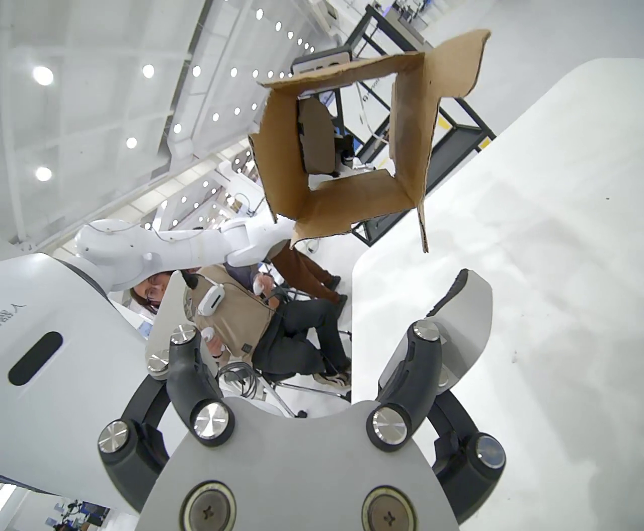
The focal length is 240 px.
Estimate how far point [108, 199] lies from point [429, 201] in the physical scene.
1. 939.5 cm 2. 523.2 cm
2
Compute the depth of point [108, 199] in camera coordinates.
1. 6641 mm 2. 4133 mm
2
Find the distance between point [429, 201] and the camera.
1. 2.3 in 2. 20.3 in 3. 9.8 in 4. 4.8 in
2
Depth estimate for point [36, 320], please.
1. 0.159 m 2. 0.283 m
2
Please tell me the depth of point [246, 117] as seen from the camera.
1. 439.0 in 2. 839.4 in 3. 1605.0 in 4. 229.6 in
4
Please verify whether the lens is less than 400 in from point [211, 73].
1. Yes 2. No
1
